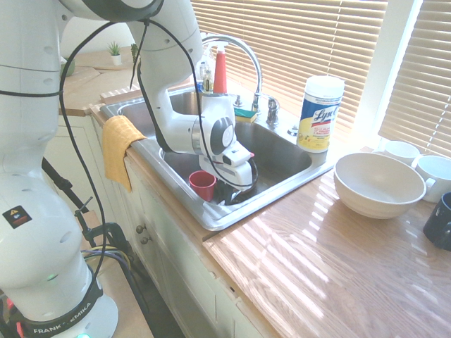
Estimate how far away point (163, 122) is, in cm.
63.2
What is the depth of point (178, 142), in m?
0.650
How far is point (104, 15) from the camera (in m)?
0.312
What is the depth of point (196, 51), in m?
0.466
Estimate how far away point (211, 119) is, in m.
0.634
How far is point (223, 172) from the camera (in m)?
0.791
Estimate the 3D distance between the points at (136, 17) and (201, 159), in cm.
55.8
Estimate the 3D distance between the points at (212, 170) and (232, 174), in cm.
9.2
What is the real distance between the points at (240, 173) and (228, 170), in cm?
5.4
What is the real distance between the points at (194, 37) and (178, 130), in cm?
23.7
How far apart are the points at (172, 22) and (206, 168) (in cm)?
49.3
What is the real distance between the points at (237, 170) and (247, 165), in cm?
3.5
